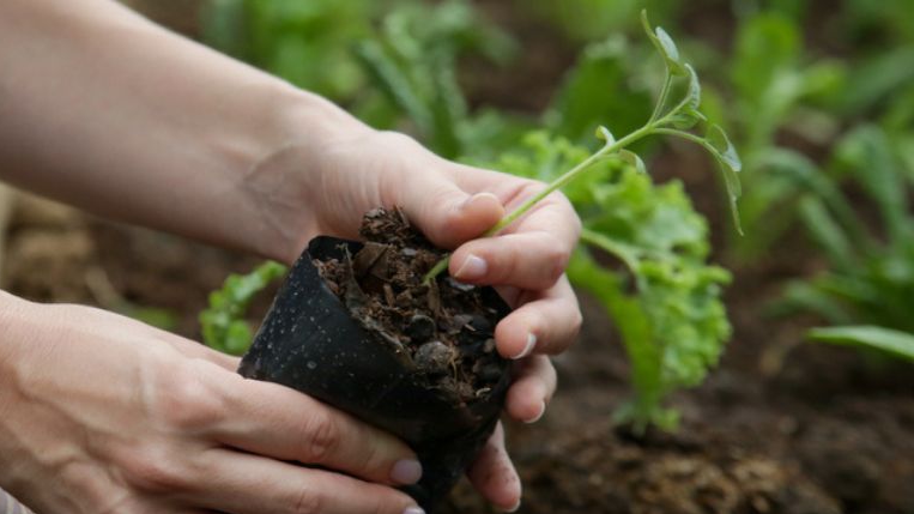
the black plastic nursery pot located at [369, 392] ↔ the small green sprout located at [658, 122] distance - 13 cm
range to point [297, 499] - 74 cm
estimated depth of point [272, 439] - 74 cm
line length point [272, 439] to point [297, 499] - 2 cm
the small green sprout located at [658, 122] depth - 73 cm
sensor-to-black plastic nursery pot distance - 73 cm
real distance point [340, 182] to point [96, 370] - 15 cm
camera-to-point [340, 182] distance - 83 cm
